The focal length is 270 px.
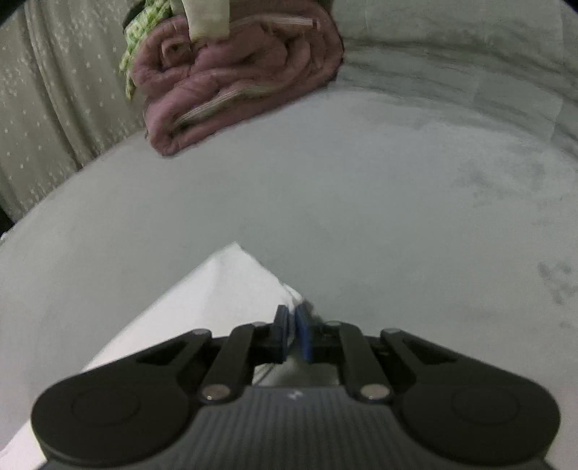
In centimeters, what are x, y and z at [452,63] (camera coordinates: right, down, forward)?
(28.4, -33.2, 33.1)

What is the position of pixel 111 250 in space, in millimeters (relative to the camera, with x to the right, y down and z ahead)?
(-241, 0, 296)

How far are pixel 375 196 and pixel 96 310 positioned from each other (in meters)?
0.31

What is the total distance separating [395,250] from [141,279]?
23.5 centimetres

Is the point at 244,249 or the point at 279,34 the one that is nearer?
the point at 244,249

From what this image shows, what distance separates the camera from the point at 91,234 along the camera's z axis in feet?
1.17

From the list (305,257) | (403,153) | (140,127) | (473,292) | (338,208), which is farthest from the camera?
(140,127)

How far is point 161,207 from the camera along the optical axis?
339 millimetres

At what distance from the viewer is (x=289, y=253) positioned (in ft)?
0.70

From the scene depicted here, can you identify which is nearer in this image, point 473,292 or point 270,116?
point 473,292

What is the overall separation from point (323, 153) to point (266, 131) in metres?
0.17

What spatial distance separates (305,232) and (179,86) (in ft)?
1.60

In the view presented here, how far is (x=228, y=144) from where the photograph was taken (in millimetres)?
449

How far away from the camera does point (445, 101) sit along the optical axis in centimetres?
34.7

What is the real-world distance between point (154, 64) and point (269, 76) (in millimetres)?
273

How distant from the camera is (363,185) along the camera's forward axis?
0.26 metres

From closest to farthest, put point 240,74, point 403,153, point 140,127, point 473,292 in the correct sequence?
point 473,292
point 403,153
point 240,74
point 140,127

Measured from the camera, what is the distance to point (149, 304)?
210 millimetres

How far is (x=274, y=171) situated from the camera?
322 mm

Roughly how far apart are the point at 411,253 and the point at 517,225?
0.11 meters

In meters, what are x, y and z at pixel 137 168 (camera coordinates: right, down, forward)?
(-0.359, -0.187, 0.524)

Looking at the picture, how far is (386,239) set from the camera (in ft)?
0.66

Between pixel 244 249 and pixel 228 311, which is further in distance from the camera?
pixel 244 249
